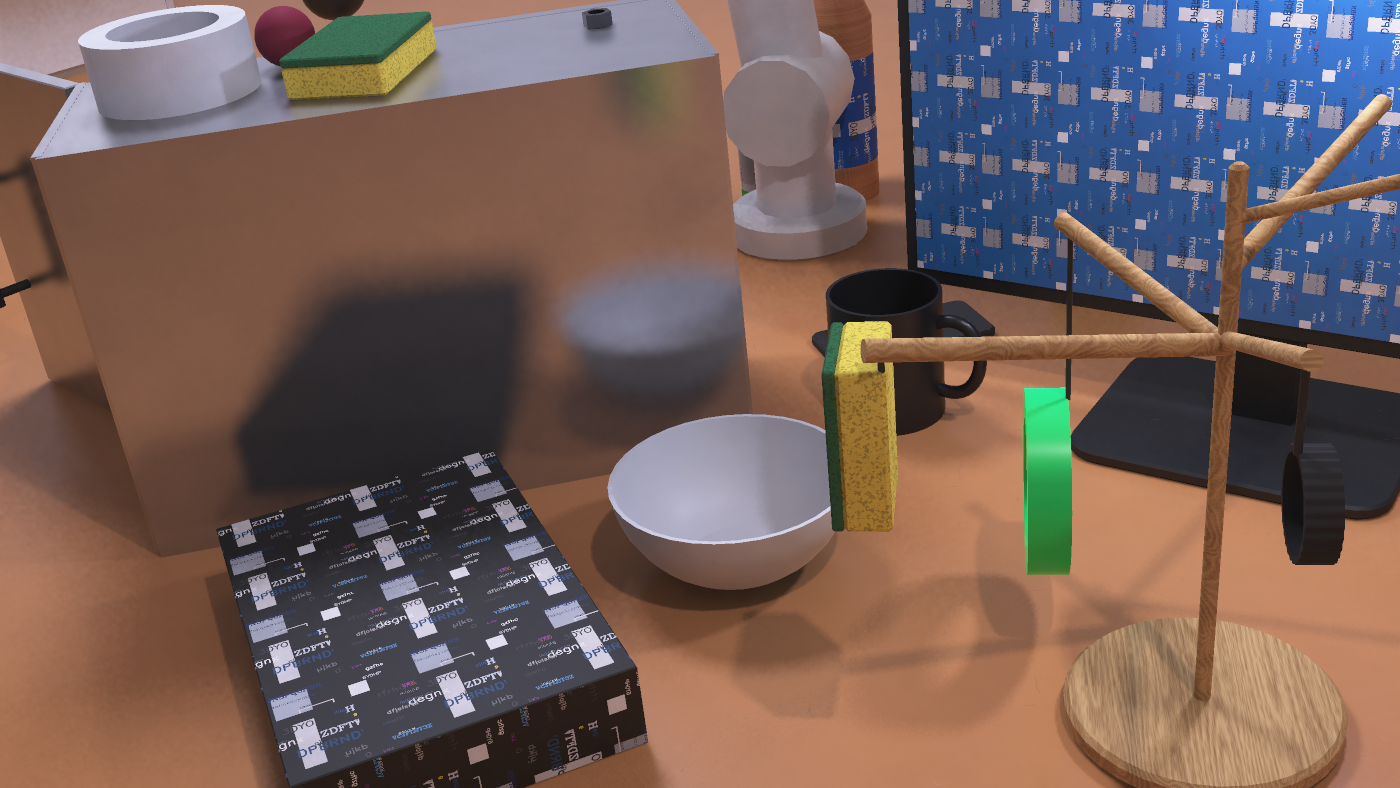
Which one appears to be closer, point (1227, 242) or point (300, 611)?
point (1227, 242)

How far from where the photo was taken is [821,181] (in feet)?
4.782

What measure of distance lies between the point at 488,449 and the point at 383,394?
0.088 m

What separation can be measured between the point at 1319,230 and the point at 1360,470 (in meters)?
0.166

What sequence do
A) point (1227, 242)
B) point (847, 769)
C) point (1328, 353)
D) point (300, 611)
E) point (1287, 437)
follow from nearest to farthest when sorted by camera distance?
point (1227, 242) → point (847, 769) → point (300, 611) → point (1287, 437) → point (1328, 353)

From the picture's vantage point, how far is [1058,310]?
131.1cm

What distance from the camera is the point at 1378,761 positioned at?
80.1 centimetres

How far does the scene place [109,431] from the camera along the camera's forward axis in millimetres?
1288

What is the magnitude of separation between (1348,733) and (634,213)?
55.2cm

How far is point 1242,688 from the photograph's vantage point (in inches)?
33.10

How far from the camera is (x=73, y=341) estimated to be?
1307 mm

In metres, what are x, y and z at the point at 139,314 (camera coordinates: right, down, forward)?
(-0.375, -0.053, 1.017)

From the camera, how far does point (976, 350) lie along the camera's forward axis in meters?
0.713

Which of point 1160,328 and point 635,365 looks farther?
point 1160,328

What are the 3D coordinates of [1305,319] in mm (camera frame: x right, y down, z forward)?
(412, -51, 1035)

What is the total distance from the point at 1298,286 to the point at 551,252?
509 mm

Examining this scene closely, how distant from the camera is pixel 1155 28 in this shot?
3.294ft
